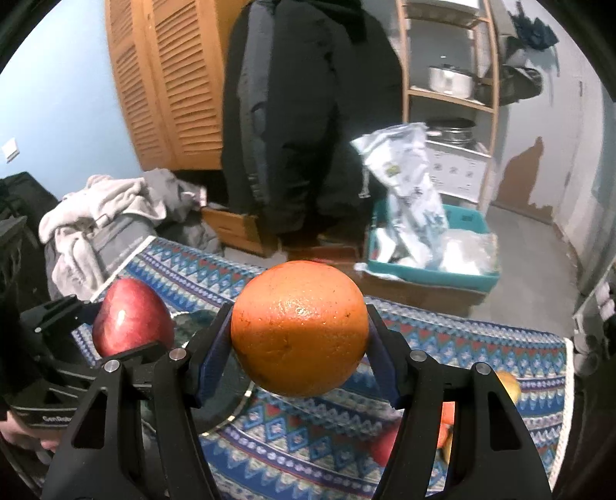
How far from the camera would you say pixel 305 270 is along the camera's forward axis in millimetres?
99

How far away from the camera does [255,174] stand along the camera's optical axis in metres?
0.637

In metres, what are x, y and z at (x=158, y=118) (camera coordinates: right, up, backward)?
(-0.578, 0.541, -0.749)

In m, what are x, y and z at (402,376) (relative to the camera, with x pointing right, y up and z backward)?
(0.033, -0.041, -0.063)

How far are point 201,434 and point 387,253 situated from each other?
544 mm

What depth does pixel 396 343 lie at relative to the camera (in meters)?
0.078

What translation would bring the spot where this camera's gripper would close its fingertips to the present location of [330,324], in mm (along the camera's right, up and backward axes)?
(11, 9, 45)

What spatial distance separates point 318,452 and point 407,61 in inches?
34.52

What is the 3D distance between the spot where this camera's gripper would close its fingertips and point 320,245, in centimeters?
79.9

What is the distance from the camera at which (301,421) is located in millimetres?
263

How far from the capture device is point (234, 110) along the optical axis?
1.818 feet

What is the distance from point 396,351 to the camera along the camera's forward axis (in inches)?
2.91

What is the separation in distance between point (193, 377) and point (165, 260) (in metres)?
0.571

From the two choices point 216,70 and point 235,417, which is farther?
point 216,70

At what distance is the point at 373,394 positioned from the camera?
290 millimetres

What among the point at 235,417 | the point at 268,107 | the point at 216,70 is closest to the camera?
the point at 235,417

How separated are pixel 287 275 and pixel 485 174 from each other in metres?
0.728

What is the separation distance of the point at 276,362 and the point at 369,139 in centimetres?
48.6

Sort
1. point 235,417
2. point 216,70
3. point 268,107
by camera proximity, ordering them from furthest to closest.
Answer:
point 216,70
point 268,107
point 235,417

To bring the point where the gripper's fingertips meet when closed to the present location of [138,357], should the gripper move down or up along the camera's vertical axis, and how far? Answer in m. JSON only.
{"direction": "down", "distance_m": 0.030}

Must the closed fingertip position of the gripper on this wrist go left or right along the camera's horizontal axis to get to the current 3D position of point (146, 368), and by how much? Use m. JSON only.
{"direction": "left", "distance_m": 0.057}

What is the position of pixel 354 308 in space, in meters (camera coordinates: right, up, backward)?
(0.022, -0.024, -0.091)

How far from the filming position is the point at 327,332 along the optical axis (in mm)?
83

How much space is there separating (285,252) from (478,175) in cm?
81.0

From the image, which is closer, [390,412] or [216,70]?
[390,412]

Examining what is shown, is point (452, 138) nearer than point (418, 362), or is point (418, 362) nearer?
point (418, 362)

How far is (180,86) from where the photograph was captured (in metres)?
0.615
